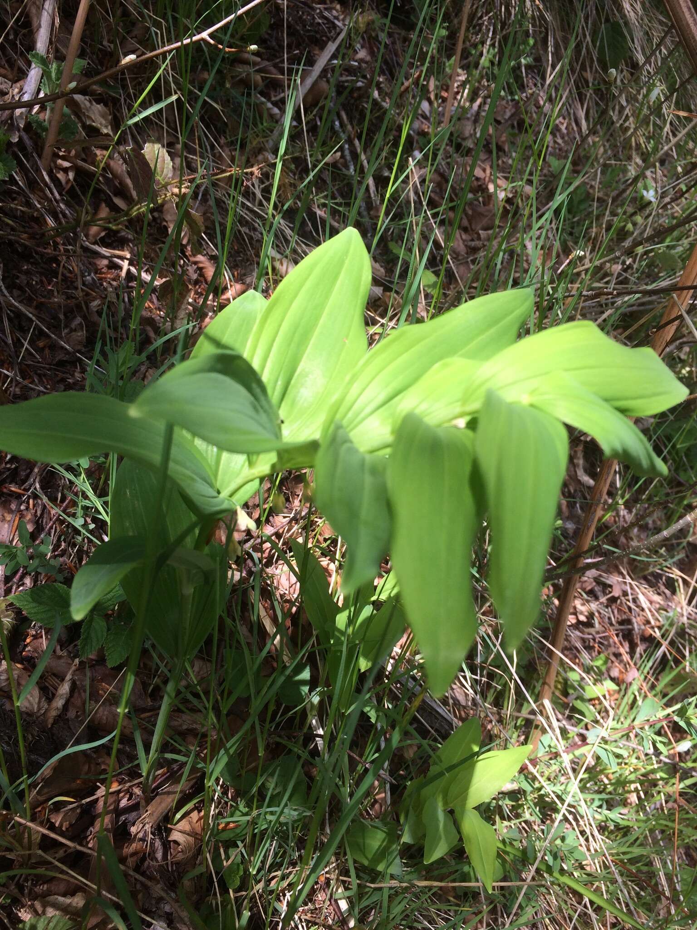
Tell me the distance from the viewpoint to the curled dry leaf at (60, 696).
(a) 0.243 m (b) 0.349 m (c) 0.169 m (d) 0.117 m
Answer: (b)
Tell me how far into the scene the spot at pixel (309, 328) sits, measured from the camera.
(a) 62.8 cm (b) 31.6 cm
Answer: (b)
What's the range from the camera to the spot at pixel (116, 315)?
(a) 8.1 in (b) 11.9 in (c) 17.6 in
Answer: (c)
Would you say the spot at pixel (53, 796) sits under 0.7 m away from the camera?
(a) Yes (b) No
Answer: (a)
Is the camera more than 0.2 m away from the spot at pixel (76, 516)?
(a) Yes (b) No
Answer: (a)
